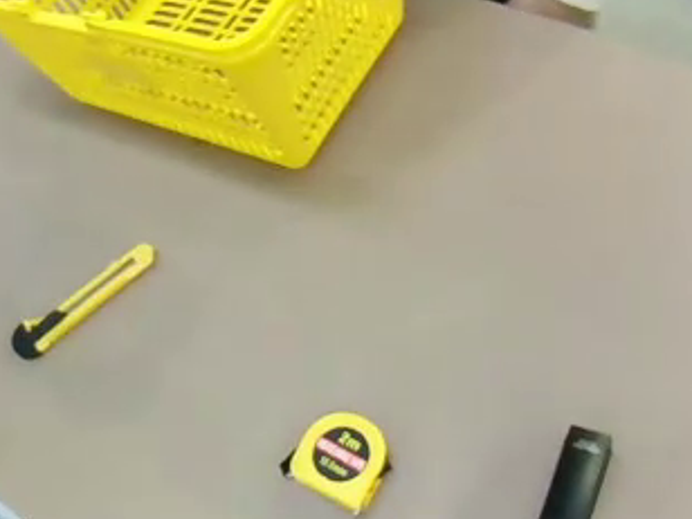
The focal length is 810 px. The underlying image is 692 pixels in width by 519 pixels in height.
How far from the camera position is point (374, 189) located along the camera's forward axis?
654 mm

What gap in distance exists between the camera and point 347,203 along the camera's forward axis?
0.653m

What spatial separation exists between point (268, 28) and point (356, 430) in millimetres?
267

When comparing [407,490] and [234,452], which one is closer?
[407,490]

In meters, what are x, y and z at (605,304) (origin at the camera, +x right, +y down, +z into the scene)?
(0.186, 0.028, 0.567)

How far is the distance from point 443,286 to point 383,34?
0.772 ft

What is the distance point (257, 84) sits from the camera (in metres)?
0.547

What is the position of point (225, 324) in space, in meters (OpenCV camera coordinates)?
(-0.092, 0.050, 0.622)

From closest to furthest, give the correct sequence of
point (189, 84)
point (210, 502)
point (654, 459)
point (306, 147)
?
1. point (654, 459)
2. point (210, 502)
3. point (189, 84)
4. point (306, 147)

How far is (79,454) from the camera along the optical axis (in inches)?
23.33

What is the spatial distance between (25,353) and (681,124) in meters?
0.571

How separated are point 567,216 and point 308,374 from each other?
228 millimetres

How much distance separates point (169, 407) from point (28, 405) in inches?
5.09

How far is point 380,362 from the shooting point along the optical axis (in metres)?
0.580

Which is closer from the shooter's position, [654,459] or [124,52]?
[654,459]

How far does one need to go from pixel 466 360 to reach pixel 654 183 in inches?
8.17

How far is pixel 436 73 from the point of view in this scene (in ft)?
2.295

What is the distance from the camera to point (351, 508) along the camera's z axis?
1.683ft

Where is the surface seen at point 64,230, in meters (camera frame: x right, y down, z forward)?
(-0.252, -0.030, 0.707)

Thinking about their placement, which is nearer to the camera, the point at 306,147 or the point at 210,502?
the point at 210,502

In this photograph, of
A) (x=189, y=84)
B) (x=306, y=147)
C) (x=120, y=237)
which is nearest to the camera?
(x=189, y=84)

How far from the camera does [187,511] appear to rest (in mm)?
554

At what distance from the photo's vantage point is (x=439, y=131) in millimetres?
668
